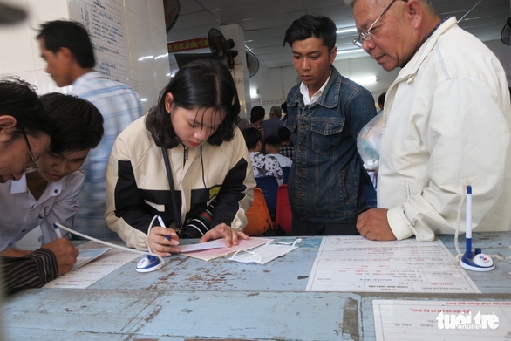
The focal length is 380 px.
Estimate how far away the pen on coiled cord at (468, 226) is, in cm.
94.2
